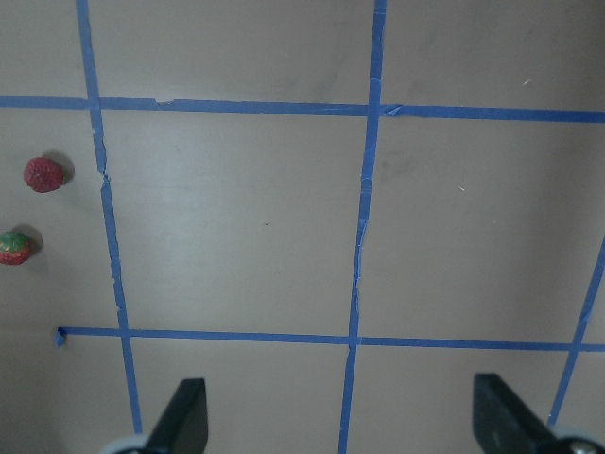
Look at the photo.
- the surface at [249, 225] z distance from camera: 17 in.
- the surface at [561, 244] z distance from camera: 17 in.
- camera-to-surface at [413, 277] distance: 17 in.
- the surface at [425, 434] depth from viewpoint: 20 in.
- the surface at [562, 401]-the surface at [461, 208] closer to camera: The surface at [461, 208].
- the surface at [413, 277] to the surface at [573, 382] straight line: 9 in.
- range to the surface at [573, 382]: 19 in.
